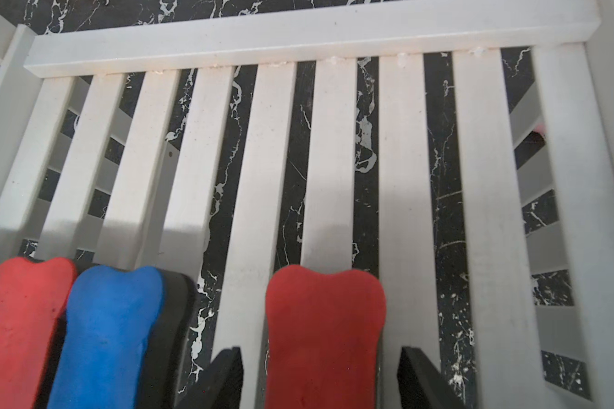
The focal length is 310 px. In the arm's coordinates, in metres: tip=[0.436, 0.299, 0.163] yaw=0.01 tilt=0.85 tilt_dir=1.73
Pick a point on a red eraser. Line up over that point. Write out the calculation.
Red eraser: pixel (325, 304)
Going straight down, the gripper lands at: (323, 363)
Offset right in the picture ≈ 0.001 m
Offset up in the picture ≈ 0.016 m
Picture right, in the arm's axes = (cos(yaw), sin(yaw)) = (cos(0.01), sin(0.01)) = (1.000, 0.010)
Picture up, in the arm's axes = (-sin(yaw), cos(yaw)) = (-0.010, 1.000)
Move = offset right × picture right + offset up × picture up = 0.001 × (1.000, 0.010) + 0.016 × (-0.010, 1.000) = (0.001, 0.016) m
Target = tip + move = (0.436, 0.299) + (0.001, 0.016) = (0.437, 0.315) m
Distance to move = √(0.001² + 0.016²) = 0.016 m
Lined up already (within 0.02 m)? 0.016 < 0.02, so yes
